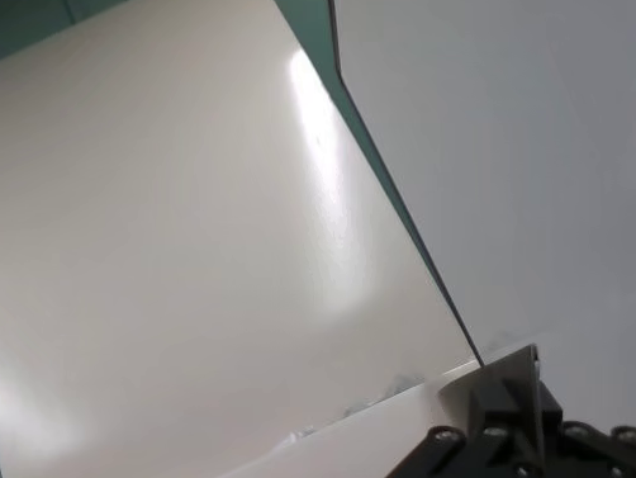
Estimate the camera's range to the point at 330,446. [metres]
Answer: 1.026m
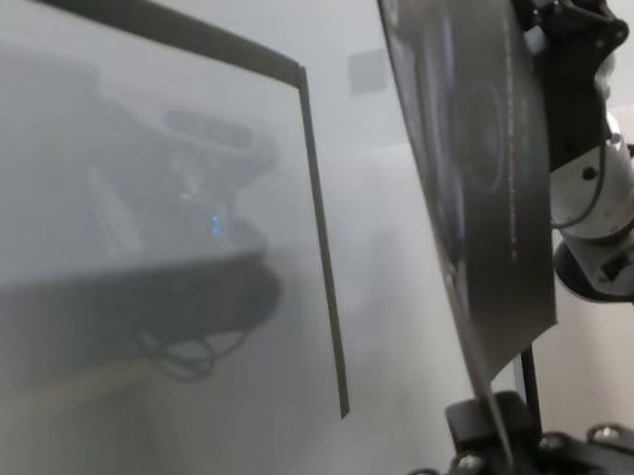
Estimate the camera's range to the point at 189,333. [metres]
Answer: 0.309m
